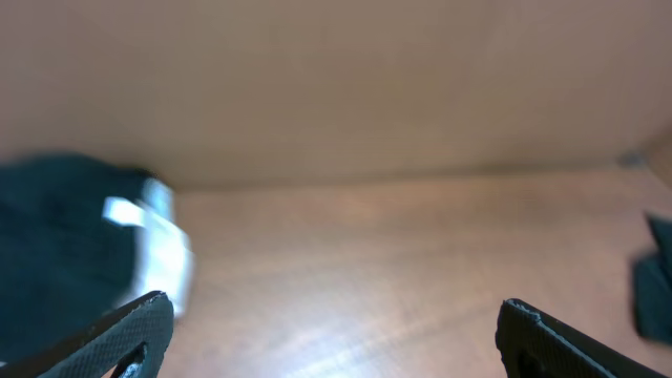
Along the tool axis, the folded black garment located at column 53, row 242 sits beyond the tool tip by 21.7 cm.
The lateral offset of the folded black garment located at column 53, row 242 from the gripper fingertips is 29.3 cm left.
